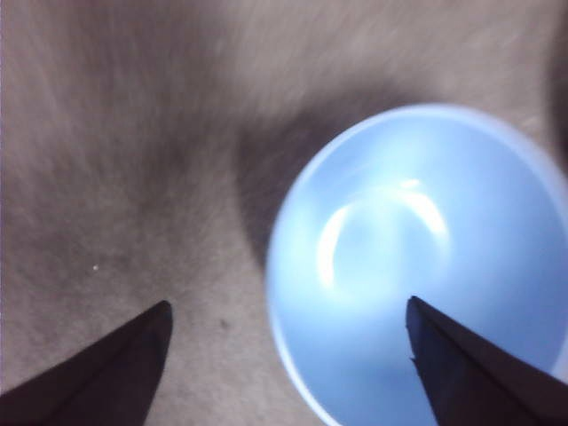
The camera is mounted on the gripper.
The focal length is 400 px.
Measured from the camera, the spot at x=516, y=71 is 23.6 centimetres away.
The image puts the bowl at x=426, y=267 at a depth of 21.0 centimetres.
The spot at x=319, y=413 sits 14.9 centimetres from the camera.
